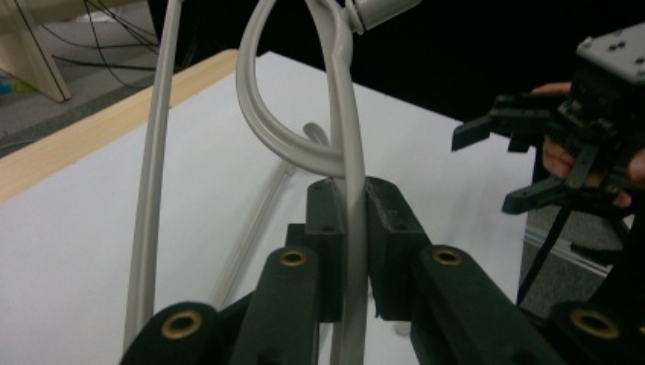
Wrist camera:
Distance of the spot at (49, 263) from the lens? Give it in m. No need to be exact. About 0.30 m from the camera.
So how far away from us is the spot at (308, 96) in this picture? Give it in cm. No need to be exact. Around 54 cm.
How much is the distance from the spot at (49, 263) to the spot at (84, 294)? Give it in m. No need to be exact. About 0.05 m, straight-line.
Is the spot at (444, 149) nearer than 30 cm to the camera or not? No
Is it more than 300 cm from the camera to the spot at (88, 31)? No
